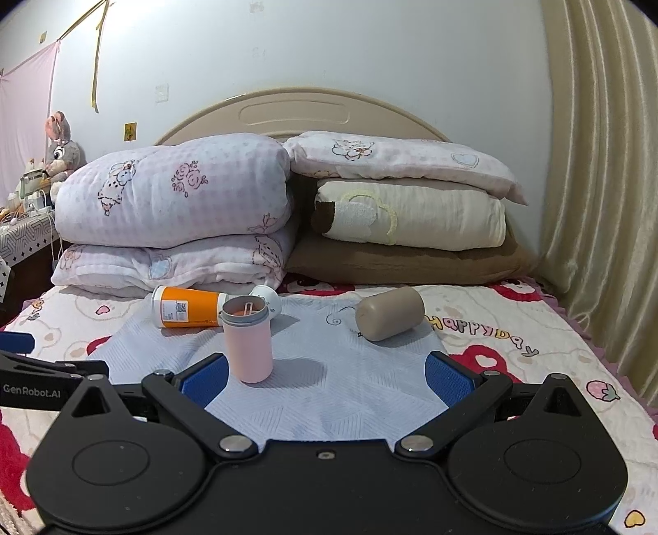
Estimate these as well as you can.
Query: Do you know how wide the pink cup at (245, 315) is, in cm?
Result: 6.1 cm
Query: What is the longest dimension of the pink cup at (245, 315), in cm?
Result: 12.4 cm
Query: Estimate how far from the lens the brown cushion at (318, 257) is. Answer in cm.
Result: 74.2 cm
